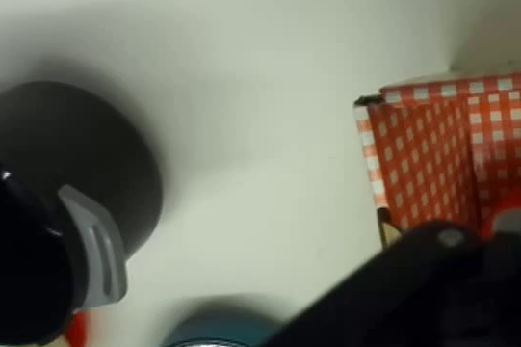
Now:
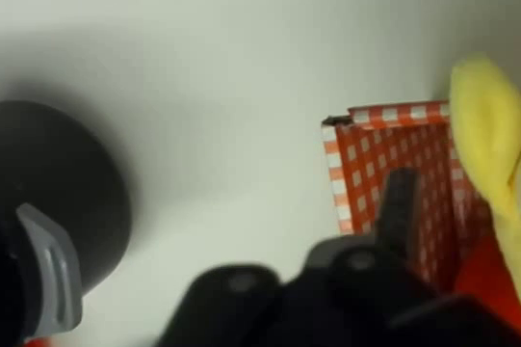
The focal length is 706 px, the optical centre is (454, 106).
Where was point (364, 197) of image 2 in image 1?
[395, 170]
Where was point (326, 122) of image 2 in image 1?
[359, 102]
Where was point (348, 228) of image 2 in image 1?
[382, 201]
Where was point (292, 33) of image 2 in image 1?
[310, 5]
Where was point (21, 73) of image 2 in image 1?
[43, 53]
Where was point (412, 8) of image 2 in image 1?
out of view
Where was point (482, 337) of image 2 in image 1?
on the gripper
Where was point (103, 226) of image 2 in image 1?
[138, 200]
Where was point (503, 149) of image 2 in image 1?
moved
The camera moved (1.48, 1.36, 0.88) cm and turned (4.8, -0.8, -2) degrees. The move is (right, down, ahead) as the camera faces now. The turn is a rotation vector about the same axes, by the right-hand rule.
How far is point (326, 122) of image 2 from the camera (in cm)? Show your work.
In image 1: (359, 102)
Lens distortion: small
With the camera's turn undone = (359, 102) rotated by (-4.8, 0.8, 2) degrees = (368, 158)
Shift in x = 368 - 326 = 42 px
Pixels from centre = 368 - 454 = -86 px
Depth = (focal length × move right - pixels from centre × move ahead) / shift = (706 × 1.48 - (-86) × 0.88) / 42 = (1044.88 - (-75.68)) / 42 = 1120.56 / 42 = 26.7 cm
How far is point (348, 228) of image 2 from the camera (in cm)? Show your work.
In image 1: (382, 201)
Lens distortion: small
With the camera's turn undone = (382, 201) rotated by (-4.8, 0.8, 2) degrees = (387, 259)
Shift in x = 387 - 348 = 39 px
Pixels from centre = 387 - 454 = -67 px
Depth = (focal length × move right - pixels from centre × move ahead) / shift = (706 × 1.48 - (-67) × 0.88) / 39 = (1044.88 - (-58.96)) / 39 = 1103.84 / 39 = 28.3 cm
